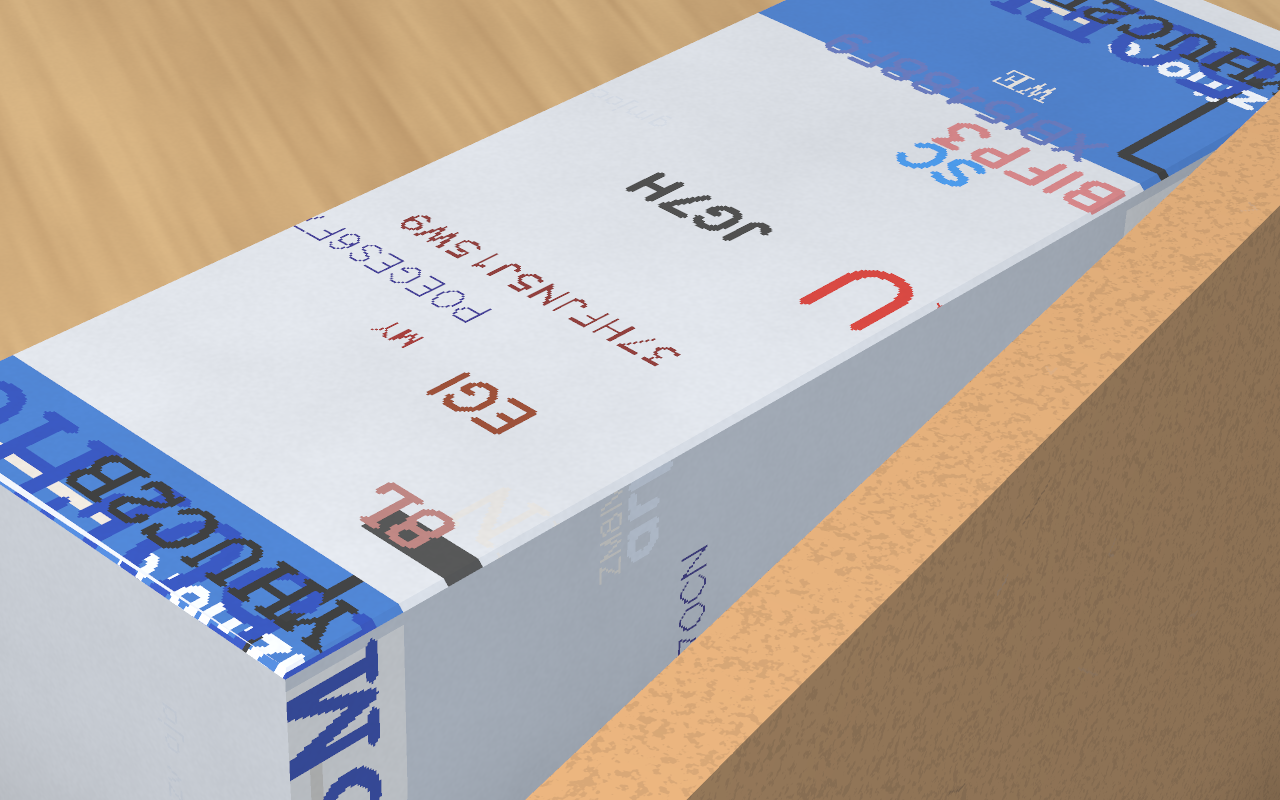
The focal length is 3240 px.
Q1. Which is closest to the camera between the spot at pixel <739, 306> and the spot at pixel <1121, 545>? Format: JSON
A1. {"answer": "spot at pixel <1121, 545>"}

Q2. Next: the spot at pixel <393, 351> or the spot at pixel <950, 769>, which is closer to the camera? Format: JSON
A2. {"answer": "spot at pixel <950, 769>"}

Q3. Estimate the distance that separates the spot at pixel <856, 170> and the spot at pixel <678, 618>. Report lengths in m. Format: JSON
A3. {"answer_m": 0.078}

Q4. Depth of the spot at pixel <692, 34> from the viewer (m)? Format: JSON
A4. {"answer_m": 0.634}

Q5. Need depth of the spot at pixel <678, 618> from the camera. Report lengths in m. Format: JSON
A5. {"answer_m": 0.409}

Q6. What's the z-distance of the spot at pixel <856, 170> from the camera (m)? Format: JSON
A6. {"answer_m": 0.453}

